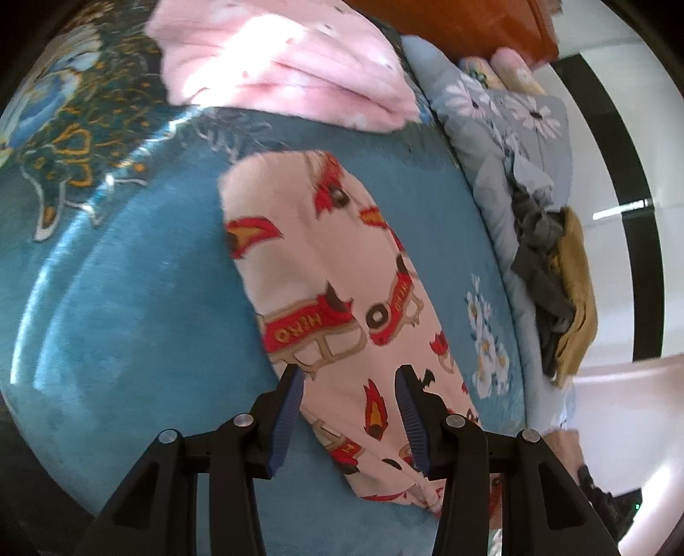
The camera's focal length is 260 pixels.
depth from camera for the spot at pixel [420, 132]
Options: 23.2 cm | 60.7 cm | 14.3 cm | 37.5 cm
37.5 cm
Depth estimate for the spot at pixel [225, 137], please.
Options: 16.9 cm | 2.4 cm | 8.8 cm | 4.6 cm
16.9 cm
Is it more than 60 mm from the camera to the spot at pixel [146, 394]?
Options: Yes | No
Yes
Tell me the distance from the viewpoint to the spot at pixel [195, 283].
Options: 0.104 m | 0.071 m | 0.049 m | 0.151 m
0.151 m
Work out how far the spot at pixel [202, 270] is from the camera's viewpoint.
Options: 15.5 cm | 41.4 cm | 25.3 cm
15.5 cm
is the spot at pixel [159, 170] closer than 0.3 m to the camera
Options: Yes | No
Yes
